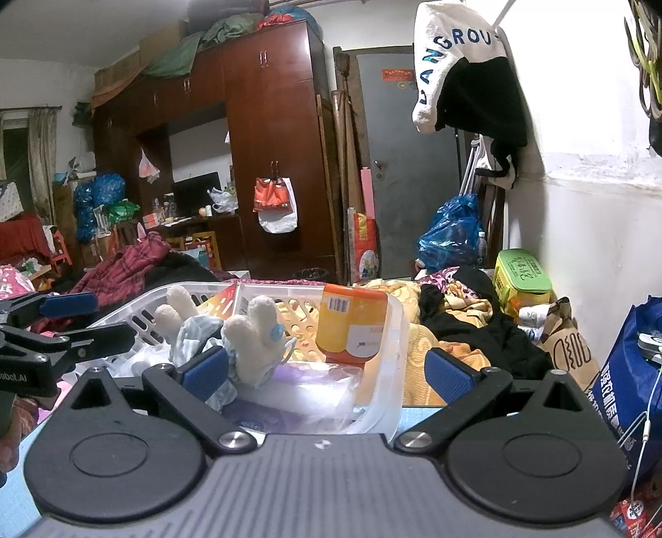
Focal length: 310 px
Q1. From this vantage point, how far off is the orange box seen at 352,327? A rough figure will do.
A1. I'd estimate 223 millimetres.

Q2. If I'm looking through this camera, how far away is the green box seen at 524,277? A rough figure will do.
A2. Roughly 870 millimetres from the viewpoint.

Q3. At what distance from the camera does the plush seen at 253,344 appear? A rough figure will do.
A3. The plush seen at 253,344 sits about 190 millimetres away.

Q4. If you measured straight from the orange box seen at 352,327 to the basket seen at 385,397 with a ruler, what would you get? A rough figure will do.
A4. Looks like 81 millimetres.

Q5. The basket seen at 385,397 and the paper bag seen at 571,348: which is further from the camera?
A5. The paper bag, it's more distant.

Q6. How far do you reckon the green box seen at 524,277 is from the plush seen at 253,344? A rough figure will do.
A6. Around 964 millimetres, point to point.

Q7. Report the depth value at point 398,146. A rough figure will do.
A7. I'd say 2252 millimetres.

